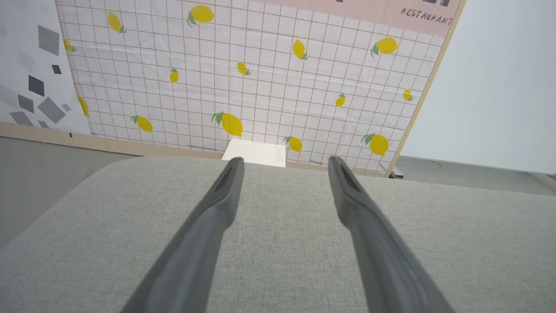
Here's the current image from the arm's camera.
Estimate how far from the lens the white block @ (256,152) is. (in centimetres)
80 centimetres.
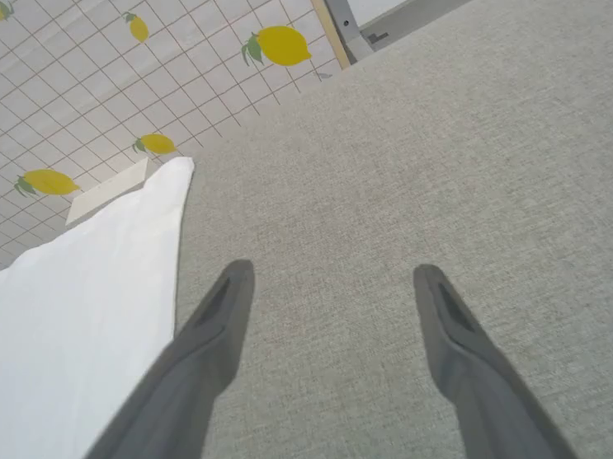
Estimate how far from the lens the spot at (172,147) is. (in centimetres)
89 centimetres.
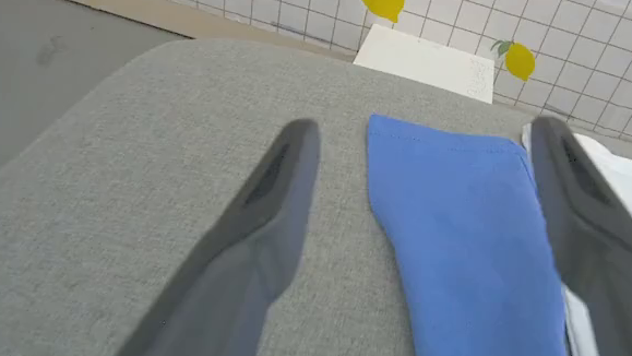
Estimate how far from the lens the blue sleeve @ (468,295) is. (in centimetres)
25 centimetres.
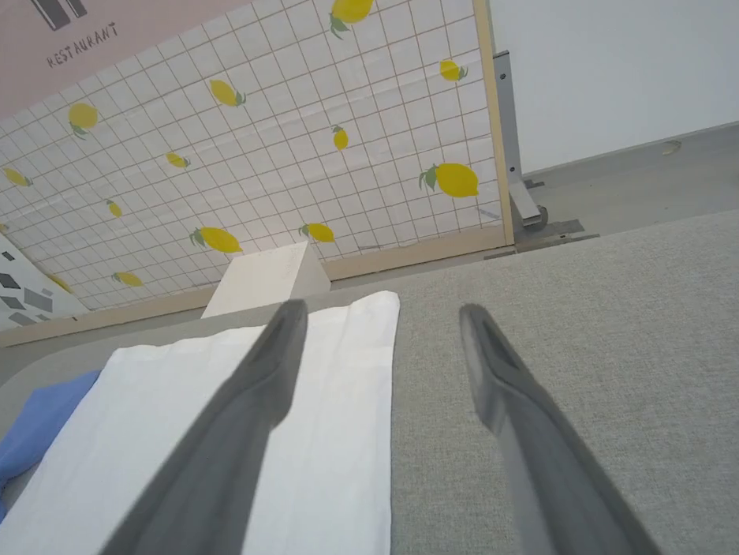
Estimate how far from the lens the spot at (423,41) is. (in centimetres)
65 centimetres.
